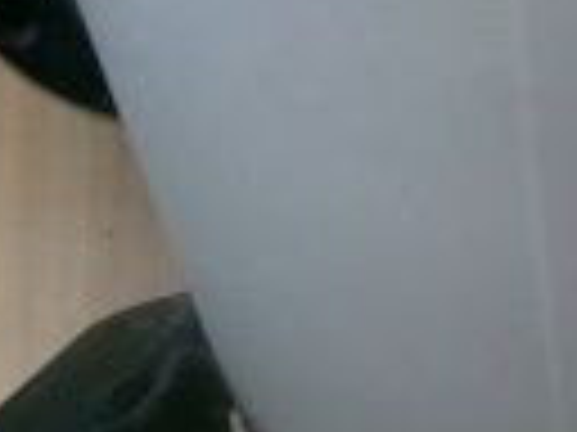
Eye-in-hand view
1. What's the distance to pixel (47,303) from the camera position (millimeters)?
Its depth is about 210 mm.
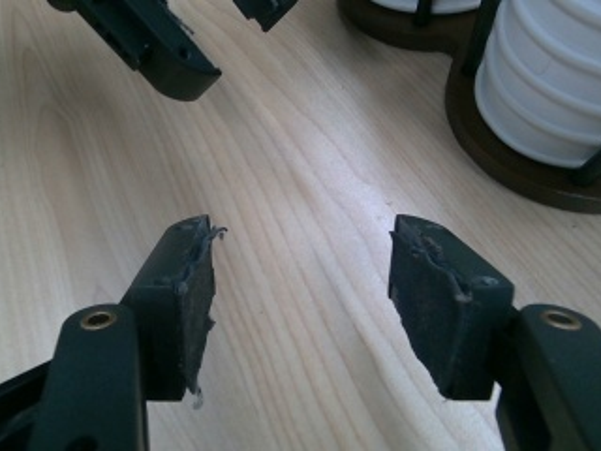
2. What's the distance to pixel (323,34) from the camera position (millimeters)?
Its depth is about 224 mm.
